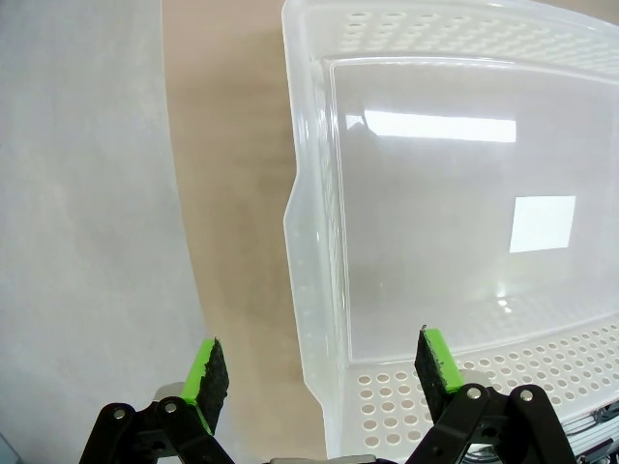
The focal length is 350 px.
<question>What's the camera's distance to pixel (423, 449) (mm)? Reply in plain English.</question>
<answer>The camera depth at pixel (423, 449) is 74 mm.</answer>
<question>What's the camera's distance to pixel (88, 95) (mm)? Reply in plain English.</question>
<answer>The camera depth at pixel (88, 95) is 297 mm.</answer>
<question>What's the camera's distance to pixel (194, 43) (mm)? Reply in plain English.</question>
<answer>The camera depth at pixel (194, 43) is 156 mm.</answer>
